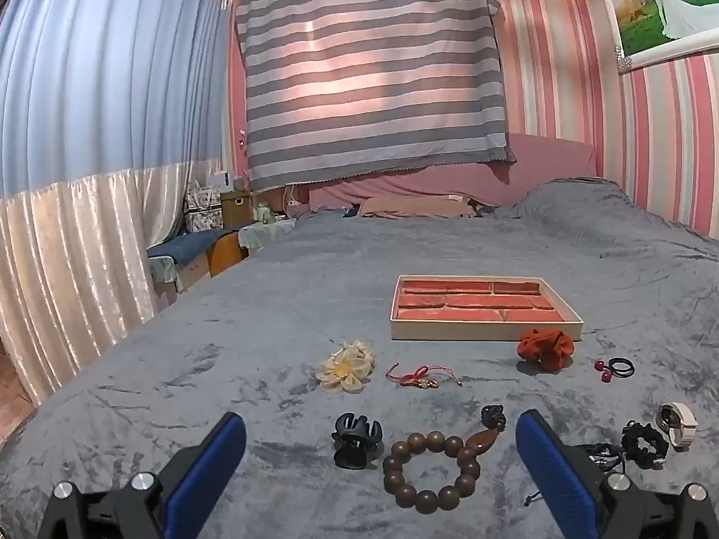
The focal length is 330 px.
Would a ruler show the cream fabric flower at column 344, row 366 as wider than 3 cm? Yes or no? yes
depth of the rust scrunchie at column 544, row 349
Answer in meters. Approximately 0.402 m.
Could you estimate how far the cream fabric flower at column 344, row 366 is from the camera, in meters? 0.429 m or so.
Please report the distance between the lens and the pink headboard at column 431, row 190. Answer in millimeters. Estimated at 1989 mm.
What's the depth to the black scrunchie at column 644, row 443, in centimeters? Looks like 27.3 cm.
